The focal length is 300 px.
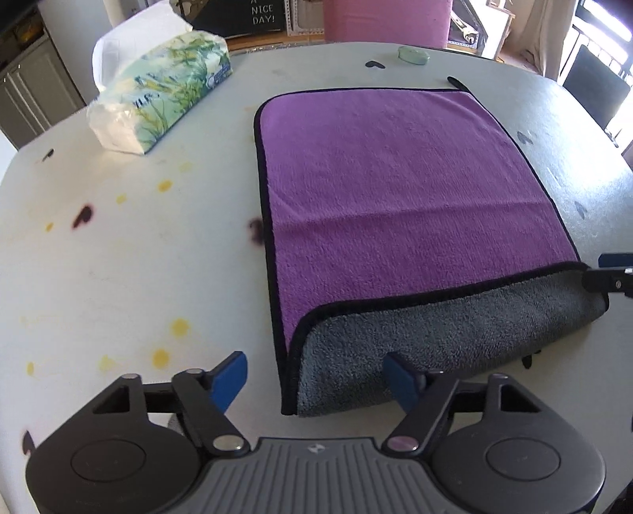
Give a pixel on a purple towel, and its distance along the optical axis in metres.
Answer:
[396,178], 0.230 metres

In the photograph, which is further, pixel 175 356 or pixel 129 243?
pixel 129 243

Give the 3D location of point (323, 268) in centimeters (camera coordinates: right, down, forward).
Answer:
(0.5, -1.3, 20.0)

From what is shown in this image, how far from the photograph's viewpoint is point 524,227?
0.216 metres

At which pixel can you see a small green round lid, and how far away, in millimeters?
(414,54), 321 millimeters

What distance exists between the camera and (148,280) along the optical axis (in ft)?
0.661

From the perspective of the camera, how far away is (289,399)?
5.97 inches

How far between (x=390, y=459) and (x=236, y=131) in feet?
0.983

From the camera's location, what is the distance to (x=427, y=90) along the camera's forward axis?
28.9 cm

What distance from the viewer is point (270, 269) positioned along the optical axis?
20.1cm

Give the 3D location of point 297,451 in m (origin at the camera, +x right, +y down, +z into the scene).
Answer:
(-0.004, 0.037, 0.059)

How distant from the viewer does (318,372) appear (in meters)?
0.156

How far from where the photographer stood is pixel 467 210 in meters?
0.220

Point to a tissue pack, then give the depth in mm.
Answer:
[158, 91], 216 mm

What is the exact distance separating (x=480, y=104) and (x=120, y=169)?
0.442 metres

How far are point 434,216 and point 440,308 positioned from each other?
0.264 feet

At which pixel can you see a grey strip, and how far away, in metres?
(435, 336), 0.169 metres

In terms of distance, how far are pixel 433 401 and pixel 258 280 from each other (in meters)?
0.150

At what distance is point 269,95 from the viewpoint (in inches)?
11.21

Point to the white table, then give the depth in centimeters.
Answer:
(119, 257), 20.9 centimeters

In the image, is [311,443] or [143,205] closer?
[311,443]

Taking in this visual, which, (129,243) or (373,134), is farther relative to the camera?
(373,134)
